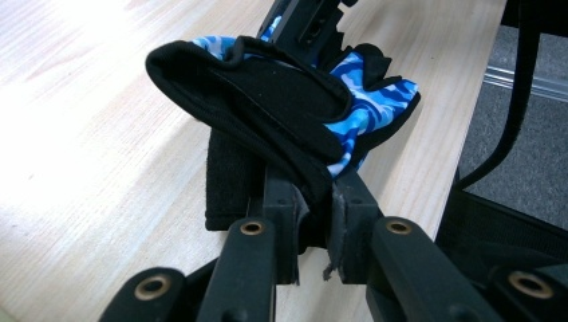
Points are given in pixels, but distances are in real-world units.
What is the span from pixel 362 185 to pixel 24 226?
156 mm

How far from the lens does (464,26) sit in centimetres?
18.9

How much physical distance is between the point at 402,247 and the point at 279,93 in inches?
2.28

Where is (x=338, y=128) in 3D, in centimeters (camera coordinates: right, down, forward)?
(1.7, -1.1, 9.3)

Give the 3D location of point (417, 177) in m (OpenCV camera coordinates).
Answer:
(0.062, 0.008, 0.135)

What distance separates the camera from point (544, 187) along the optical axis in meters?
0.819

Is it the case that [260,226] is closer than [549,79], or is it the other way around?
[260,226]

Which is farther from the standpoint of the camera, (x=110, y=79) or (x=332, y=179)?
(x=110, y=79)

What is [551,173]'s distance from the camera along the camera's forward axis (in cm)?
83.8

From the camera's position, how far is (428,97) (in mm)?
160

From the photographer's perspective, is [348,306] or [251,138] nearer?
[251,138]

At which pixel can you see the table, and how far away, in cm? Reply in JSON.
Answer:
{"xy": [86, 134], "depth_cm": 16.3}

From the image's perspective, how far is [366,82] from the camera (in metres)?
0.120

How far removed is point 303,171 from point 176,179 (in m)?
0.084

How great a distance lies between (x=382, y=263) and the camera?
63 mm

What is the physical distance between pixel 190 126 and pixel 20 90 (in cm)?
12.4

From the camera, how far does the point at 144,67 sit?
0.623ft

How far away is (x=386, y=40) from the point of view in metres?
0.186
